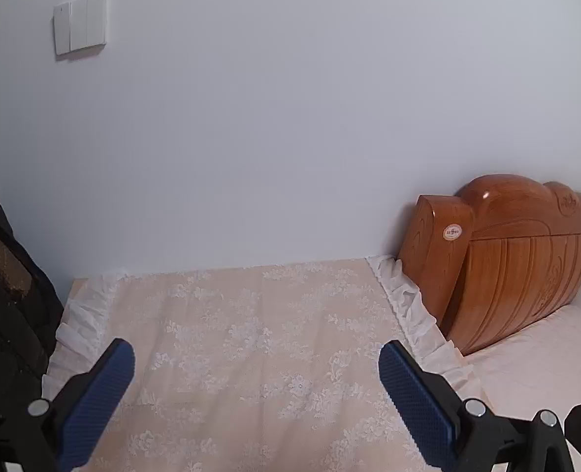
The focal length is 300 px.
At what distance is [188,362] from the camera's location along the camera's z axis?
1.401 feet

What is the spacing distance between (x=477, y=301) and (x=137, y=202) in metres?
0.817

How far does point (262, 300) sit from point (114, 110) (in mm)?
429

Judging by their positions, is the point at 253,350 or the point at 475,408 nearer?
the point at 475,408

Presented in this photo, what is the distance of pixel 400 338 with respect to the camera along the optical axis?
0.518 metres

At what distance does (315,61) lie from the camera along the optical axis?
43.9cm

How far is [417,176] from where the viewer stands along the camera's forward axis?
0.618 m

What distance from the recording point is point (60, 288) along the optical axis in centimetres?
53.5

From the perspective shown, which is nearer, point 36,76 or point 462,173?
point 36,76

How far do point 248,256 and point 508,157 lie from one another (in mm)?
733

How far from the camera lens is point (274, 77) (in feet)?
1.443

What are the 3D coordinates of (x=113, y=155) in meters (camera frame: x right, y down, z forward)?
(-0.289, -0.142, 0.434)

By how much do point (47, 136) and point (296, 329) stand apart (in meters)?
0.556

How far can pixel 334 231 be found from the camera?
2.119 feet

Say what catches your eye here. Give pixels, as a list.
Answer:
- lace-covered counter (261, 385)
- white light switch (80, 22)

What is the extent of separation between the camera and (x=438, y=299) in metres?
0.668

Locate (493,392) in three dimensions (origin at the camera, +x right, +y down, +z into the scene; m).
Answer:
(0.674, 0.471, 0.720)

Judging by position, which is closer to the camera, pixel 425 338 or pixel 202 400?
pixel 202 400
